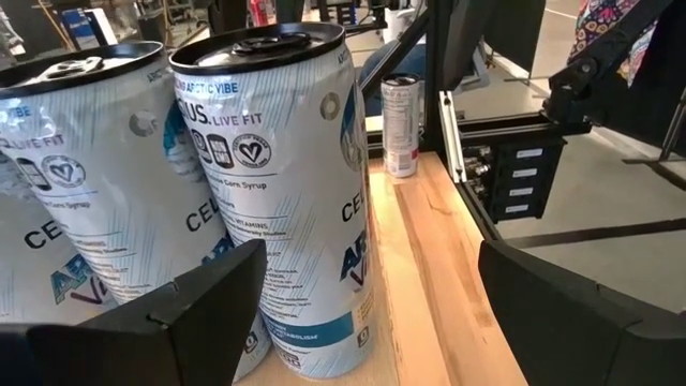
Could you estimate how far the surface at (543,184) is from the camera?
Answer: Around 67.7 centimetres.
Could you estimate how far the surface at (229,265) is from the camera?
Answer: Around 8.4 centimetres.
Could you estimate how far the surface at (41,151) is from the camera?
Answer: Around 9.5 centimetres.
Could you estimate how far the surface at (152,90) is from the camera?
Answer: Around 10.3 centimetres.
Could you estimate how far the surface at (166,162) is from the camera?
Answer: Around 11.3 centimetres.
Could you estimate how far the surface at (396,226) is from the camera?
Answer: Around 48.7 centimetres.
